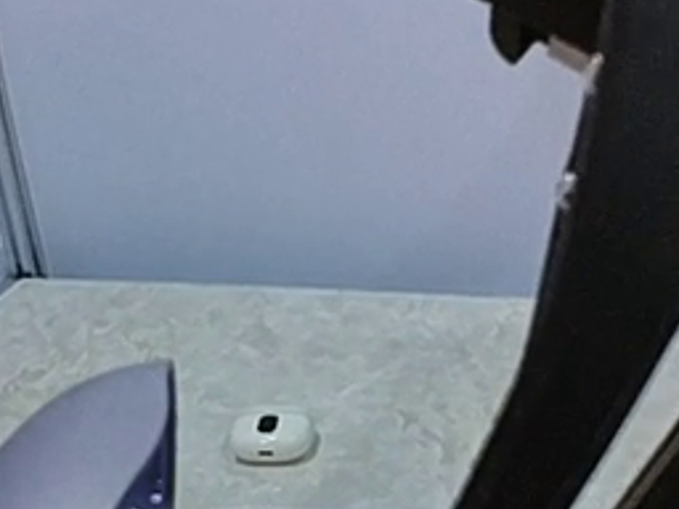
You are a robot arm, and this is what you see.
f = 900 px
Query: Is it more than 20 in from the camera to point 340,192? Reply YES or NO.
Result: YES.
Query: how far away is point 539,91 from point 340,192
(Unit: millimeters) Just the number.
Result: 209
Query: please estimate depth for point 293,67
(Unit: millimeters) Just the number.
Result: 809
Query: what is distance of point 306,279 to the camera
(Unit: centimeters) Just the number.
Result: 88.9
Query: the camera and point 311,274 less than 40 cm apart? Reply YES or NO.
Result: NO.
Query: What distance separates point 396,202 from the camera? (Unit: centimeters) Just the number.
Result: 82.9
